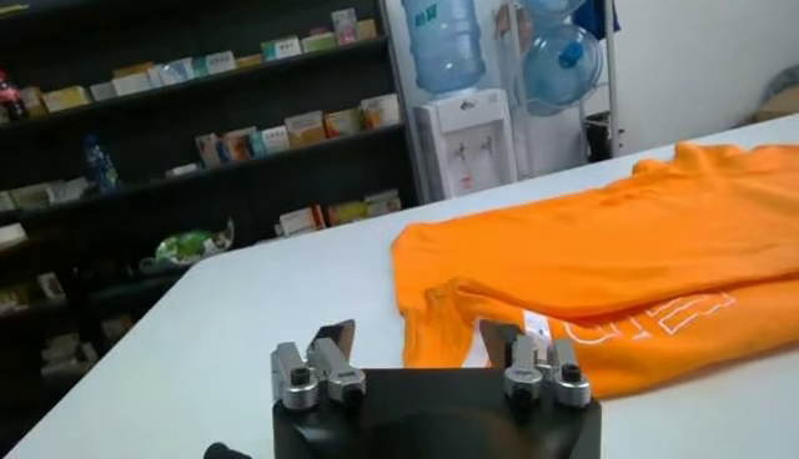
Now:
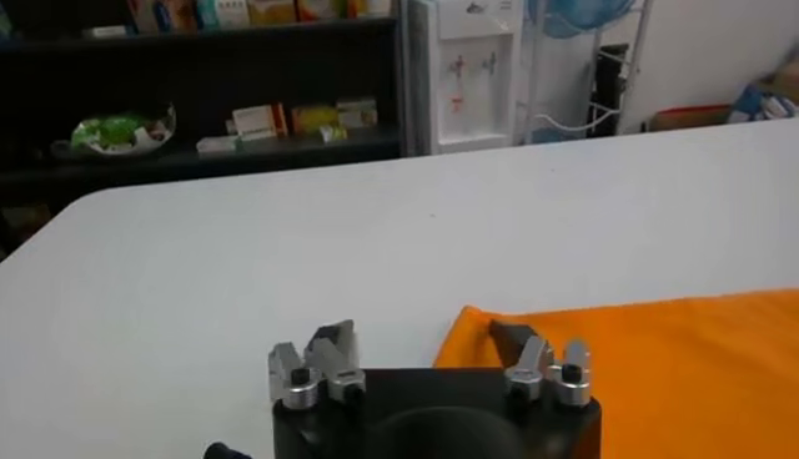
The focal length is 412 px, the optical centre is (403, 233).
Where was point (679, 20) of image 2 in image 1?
[651, 85]
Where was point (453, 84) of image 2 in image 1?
[460, 166]
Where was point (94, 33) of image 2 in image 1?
[174, 172]
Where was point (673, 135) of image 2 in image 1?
[599, 165]
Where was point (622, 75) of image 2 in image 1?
[610, 136]
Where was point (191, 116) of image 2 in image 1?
[246, 226]
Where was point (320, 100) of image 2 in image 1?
[351, 198]
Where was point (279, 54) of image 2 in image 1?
[314, 166]
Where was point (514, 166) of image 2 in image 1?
[483, 201]
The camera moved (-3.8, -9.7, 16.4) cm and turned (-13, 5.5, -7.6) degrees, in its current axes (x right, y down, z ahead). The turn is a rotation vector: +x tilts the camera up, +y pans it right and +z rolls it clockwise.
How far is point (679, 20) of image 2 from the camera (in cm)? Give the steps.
Match in image 1: (651, 85)
Lens distortion: small
Without the rotation = (651, 85) rotated by (13, -5.5, 7.6) degrees = (646, 16)
Parallax in x = 646 - 679 = -33 px
Pixels from centre = 646 - 403 = 243 px
Depth = (focal length * move right - pixels from centre * move ahead) / parallax = (412 * (-3.8) - 243 * 16.4) / (-33) = (-1565.6 - 3985.2) / (-33) = -5550.8 / (-33) = 168.2 cm
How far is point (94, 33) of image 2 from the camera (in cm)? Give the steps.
Match in image 1: (174, 172)
Lens distortion: small
Without the rotation = (174, 172) rotated by (13, -5.5, 7.6) degrees = (118, 26)
Parallax in x = 118 - 94 = 24 px
Pixels from centre = 118 - 403 = -285 px
Depth = (focal length * move right - pixels from centre * move ahead) / parallax = (412 * (-3.8) - (-285) * 16.4) / 24 = (-1565.6 - (-4674)) / 24 = 3108.4 / 24 = 129.5 cm
